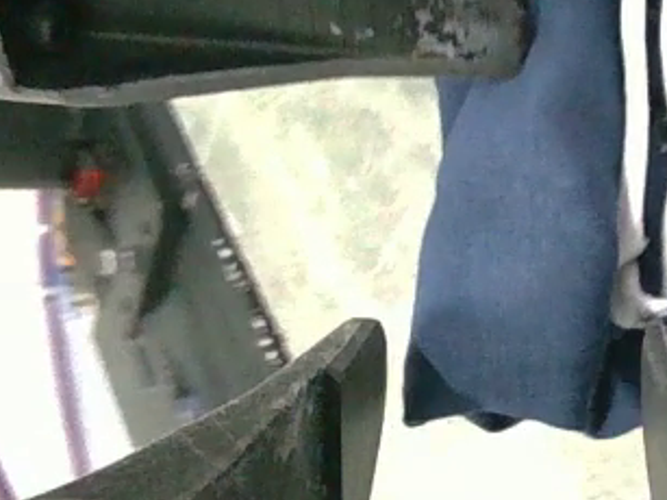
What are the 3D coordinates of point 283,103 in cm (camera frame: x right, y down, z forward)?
(-1.3, -4.3, 28.5)

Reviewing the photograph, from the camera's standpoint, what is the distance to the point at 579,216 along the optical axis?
14.0 centimetres

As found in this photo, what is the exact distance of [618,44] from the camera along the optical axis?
0.144m

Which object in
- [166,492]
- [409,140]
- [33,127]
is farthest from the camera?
[33,127]

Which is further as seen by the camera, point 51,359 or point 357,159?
point 51,359

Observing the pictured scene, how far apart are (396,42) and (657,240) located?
0.053m

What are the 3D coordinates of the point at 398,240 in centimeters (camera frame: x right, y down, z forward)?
(1.7, -0.2, 23.4)

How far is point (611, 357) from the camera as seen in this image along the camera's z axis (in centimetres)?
14.5

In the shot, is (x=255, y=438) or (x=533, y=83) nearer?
(x=255, y=438)

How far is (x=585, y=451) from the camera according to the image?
178 millimetres

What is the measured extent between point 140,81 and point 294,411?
70mm

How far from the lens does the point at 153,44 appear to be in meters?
0.160

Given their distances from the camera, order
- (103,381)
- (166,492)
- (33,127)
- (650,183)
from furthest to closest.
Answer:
(103,381) > (33,127) > (650,183) > (166,492)

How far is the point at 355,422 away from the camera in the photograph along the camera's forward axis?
130mm

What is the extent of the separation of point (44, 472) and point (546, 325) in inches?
17.77

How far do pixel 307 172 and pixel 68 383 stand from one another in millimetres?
253

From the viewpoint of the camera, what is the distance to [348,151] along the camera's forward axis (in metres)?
0.252

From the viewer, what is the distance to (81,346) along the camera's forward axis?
18.31 inches

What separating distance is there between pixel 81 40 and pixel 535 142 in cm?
7.4

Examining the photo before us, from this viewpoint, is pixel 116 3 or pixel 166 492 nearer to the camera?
pixel 166 492

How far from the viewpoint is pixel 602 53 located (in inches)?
5.66

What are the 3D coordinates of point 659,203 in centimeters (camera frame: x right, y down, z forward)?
(5.1, -0.7, 14.3)

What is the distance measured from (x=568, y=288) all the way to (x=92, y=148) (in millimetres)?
299
